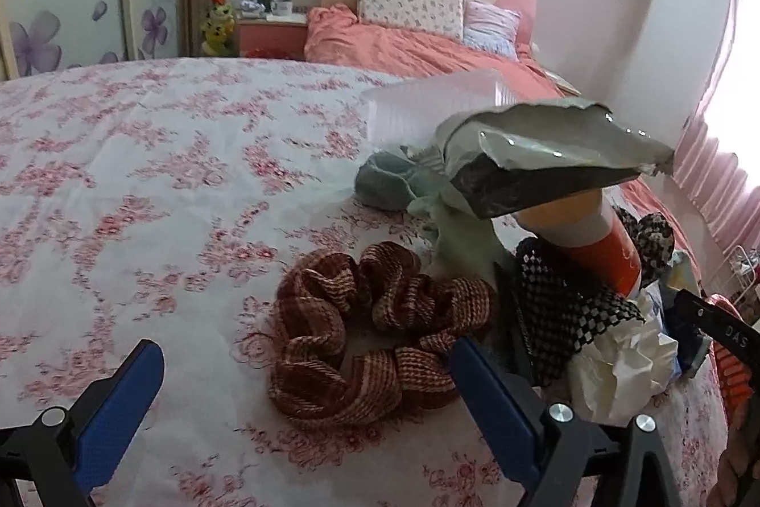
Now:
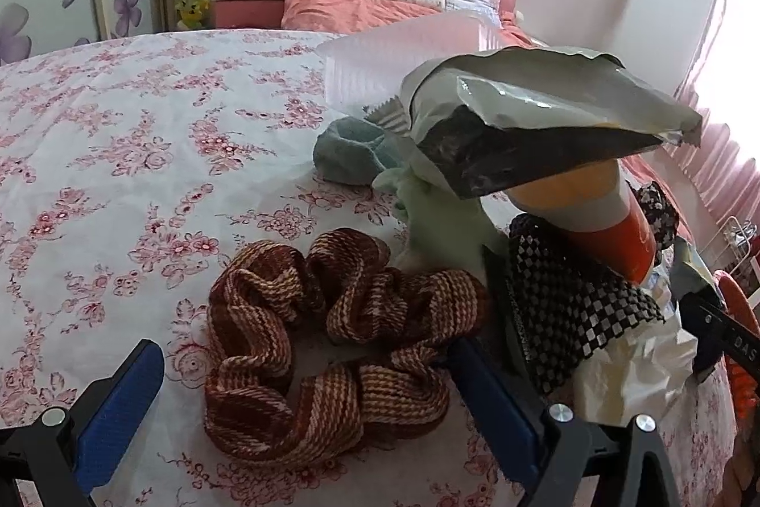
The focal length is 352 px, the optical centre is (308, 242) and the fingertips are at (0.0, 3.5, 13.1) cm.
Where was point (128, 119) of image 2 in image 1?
[183, 139]
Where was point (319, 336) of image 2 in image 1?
[363, 328]
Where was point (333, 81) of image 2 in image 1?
[375, 124]
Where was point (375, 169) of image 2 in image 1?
[407, 197]
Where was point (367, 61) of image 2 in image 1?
[403, 108]
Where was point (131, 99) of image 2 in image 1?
[183, 120]
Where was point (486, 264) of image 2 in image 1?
[497, 277]
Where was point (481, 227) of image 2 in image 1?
[493, 247]
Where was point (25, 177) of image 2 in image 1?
[85, 182]
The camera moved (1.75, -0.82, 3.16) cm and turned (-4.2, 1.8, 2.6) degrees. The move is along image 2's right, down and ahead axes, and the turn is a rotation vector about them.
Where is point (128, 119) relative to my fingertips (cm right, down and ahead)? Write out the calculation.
Match in image 1: (183, 139)
Lens distortion: too large to triangulate
Estimated depth ≈ 21.6 cm
Right of the camera ≈ -12.8 cm
Down from the camera ≈ -8.7 cm
From the fingertips = (right, down, depth) - fingertips = (-12.8, -8.7, 21.6) - (0.0, 3.5, 13.1) = (-12.8, -12.2, 8.5) cm
Between the fingers? no
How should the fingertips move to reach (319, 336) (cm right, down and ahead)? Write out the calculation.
Match in image 1: (363, 328)
Lens distortion: small
Corrected for the turn = (363, 328) rotated by (4.2, -1.8, -2.6) degrees = (354, 299)
Shift in y = 299 - 336 = -37 px
Pixels from centre = 299 - 242 = 57 px
Depth = (focal length × move down - pixels from centre × move ahead) / shift = (352 × (-0.82) - 57 × 3.16) / (-37) = (-288.64 - 180.12) / (-37) = -468.76 / (-37) = 12.7 cm
Right of the camera = (x - centre x) × depth / focal length = (319 - 308) × 12.7 / 352 = 0.4 cm
Down from the camera = (y - centre y) × depth / focal length = (336 - 242) × 12.7 / 352 = 3.4 cm
From the fingertips = (right, down, depth) - fingertips = (0.4, 3.4, 12.7) - (0.0, 3.5, 13.1) = (0.4, -0.1, -0.4) cm
Between the fingers? yes
